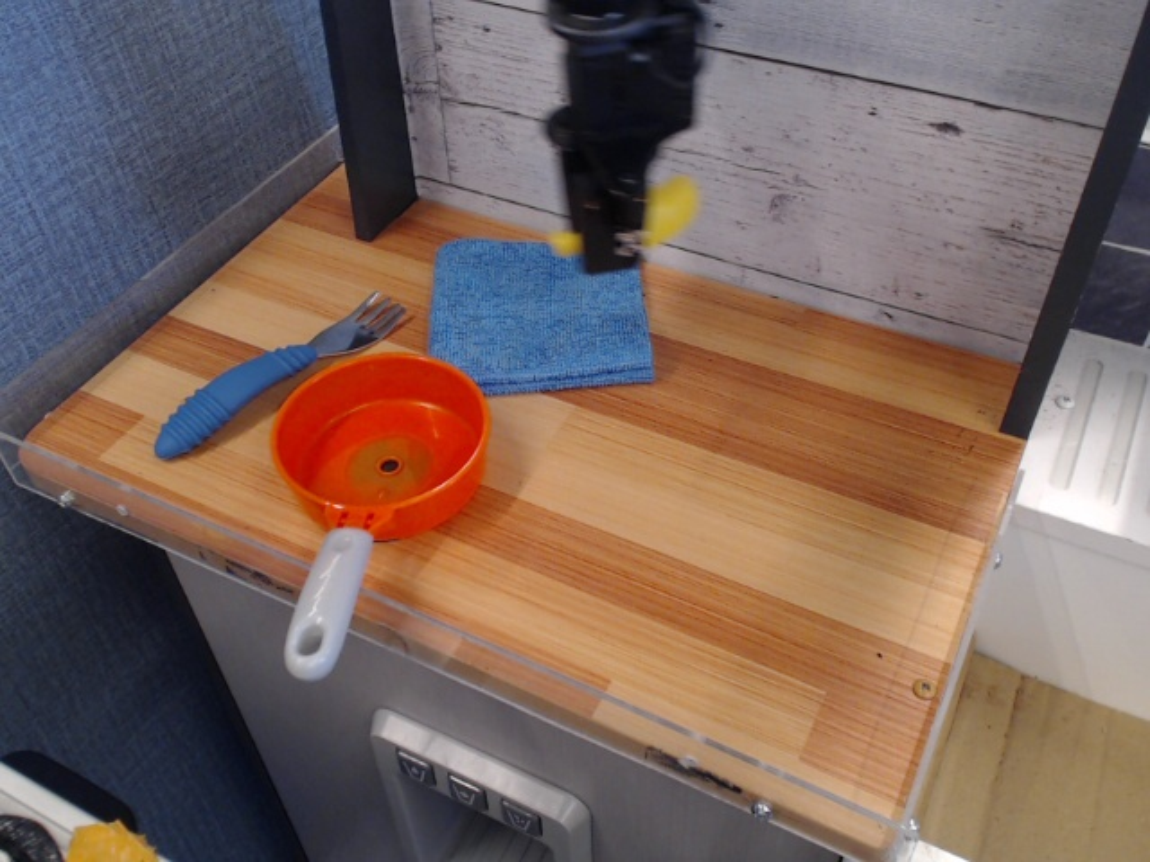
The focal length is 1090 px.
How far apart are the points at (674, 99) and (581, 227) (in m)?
0.061
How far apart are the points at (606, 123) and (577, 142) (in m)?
0.040
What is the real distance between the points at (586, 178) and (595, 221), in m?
0.017
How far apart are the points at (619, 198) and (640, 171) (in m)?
0.021
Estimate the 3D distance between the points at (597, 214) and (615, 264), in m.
0.037
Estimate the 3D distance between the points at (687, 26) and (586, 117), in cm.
4.9
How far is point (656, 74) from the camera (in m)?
0.404
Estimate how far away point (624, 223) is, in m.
0.411
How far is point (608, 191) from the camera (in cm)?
42.2
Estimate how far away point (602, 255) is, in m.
0.457
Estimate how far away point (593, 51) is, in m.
0.392
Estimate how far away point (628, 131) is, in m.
0.419
